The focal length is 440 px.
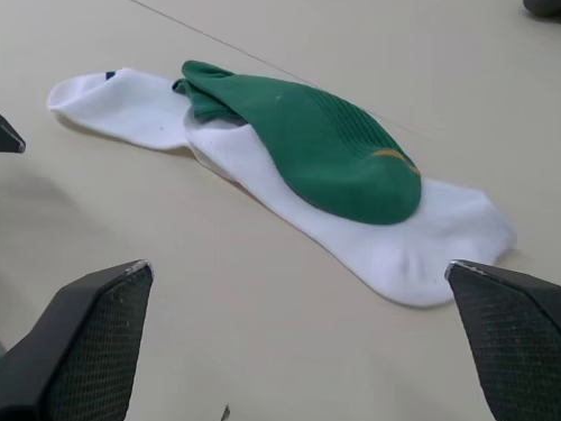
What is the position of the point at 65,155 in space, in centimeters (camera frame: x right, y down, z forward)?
(-14.0, -3.6, 28.2)

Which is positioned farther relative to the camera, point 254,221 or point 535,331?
point 254,221

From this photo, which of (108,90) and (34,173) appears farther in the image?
(108,90)

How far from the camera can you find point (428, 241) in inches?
9.02

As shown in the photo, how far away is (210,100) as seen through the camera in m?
0.306

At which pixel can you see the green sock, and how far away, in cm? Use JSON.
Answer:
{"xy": [310, 143], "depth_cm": 26.9}

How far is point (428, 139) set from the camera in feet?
0.995

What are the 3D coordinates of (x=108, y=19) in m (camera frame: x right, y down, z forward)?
(-0.171, -0.189, 0.436)

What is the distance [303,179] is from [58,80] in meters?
0.228

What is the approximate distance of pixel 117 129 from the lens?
11.71 inches

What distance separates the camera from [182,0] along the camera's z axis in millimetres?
474

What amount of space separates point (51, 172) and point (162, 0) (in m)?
0.286

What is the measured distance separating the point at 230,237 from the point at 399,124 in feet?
0.511

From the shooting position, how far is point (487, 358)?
0.283ft

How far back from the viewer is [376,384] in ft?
0.555

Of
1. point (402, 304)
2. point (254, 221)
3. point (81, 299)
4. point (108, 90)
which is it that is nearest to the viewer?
point (81, 299)

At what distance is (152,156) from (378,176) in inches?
5.65

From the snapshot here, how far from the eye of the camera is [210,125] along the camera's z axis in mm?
295
